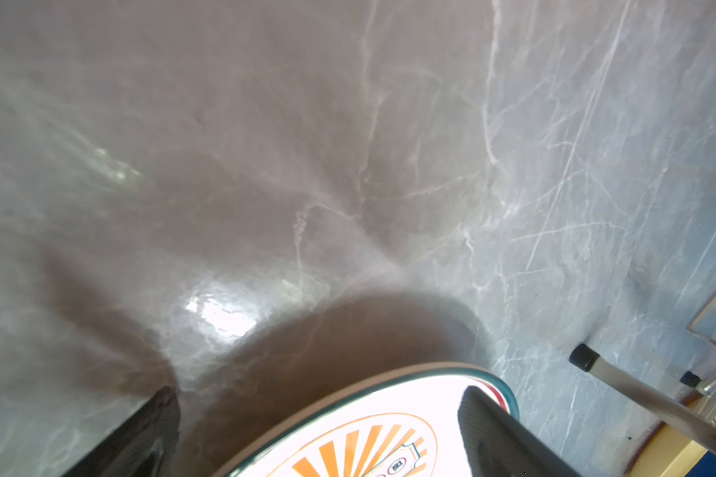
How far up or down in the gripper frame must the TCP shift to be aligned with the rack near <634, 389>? The up/down offset of the rack near <634, 389> from the tool axis, in the end effector's frame, is 6.9 cm down.
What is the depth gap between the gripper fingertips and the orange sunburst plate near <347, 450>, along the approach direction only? The orange sunburst plate near <347, 450> is 1.7 cm ahead.
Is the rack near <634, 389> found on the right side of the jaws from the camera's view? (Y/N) Y
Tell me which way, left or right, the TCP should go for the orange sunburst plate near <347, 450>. It's right for the orange sunburst plate near <347, 450>.
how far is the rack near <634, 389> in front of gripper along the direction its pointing Still 5.6 cm.
